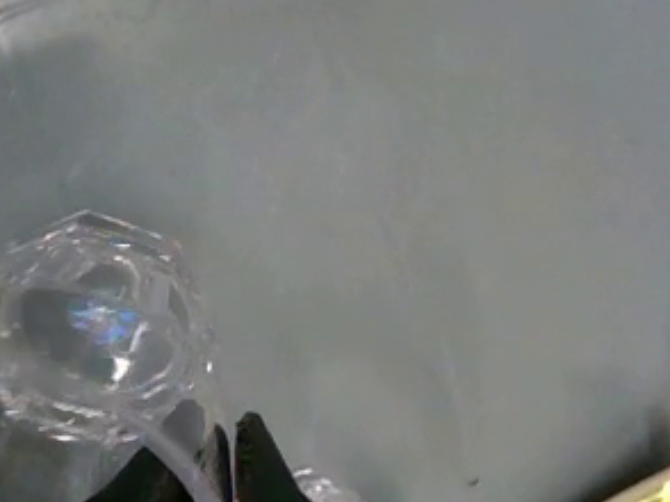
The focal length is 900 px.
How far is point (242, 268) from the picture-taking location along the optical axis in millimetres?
208

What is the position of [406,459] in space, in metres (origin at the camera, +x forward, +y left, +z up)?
(0.236, -0.019, -0.055)

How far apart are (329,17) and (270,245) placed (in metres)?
0.053

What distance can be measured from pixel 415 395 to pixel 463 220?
4.7 cm

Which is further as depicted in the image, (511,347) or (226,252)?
(511,347)

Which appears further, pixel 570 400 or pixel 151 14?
pixel 570 400

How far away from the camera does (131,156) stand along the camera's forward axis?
19.2 centimetres

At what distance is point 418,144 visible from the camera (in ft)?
0.728

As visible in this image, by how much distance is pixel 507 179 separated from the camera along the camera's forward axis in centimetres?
23.4

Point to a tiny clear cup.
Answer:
(83, 334)

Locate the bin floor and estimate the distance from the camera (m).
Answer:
[527, 117], 0.234 m

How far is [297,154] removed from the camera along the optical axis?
0.209 metres

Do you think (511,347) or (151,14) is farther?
(511,347)

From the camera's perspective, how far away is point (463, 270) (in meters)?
0.234

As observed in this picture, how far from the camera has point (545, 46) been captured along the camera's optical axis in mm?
233

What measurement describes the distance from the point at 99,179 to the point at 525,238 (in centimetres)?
11.2

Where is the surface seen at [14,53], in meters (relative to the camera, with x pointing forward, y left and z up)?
(0.179, 0.065, 0.040)

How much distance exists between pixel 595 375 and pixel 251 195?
117mm

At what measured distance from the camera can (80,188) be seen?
0.189 meters
